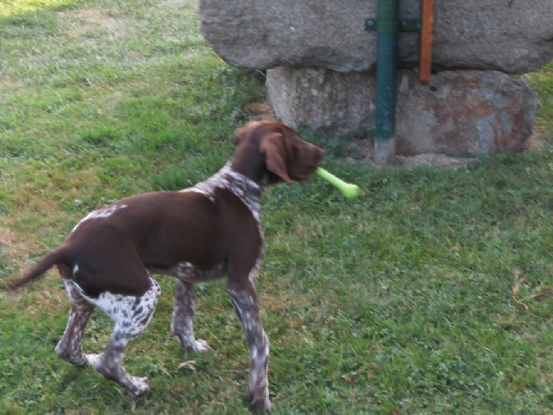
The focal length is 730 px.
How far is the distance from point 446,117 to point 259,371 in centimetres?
327

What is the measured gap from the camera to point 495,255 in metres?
4.87

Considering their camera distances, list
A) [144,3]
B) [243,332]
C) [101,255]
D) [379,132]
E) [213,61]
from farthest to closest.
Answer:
[144,3]
[213,61]
[379,132]
[243,332]
[101,255]

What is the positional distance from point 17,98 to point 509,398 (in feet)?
20.0

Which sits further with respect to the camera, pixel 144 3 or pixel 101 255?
pixel 144 3

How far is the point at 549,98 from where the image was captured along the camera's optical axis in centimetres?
734

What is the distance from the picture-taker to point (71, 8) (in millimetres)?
11086

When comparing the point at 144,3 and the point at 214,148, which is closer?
the point at 214,148

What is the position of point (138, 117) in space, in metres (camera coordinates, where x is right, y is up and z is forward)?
(-1.35, 0.88, 7.19)

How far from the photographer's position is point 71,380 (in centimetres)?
409

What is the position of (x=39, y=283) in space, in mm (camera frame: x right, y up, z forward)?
(-1612, -514, 4980)

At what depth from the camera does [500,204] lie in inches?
213

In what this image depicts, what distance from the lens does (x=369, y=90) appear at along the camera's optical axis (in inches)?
250

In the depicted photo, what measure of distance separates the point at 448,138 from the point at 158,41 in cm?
480

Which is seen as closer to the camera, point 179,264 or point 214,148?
point 179,264

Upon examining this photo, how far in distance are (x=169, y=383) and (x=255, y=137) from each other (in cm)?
144

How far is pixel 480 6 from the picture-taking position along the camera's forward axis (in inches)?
227

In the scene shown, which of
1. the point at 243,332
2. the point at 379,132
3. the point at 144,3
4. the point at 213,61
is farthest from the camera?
the point at 144,3

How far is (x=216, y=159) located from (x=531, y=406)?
341 cm

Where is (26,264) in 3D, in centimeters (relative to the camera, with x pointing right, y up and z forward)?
(-176, -40, 518)

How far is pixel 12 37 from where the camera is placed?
9.93m

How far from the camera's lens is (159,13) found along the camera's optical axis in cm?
1088

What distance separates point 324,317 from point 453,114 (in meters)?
2.53
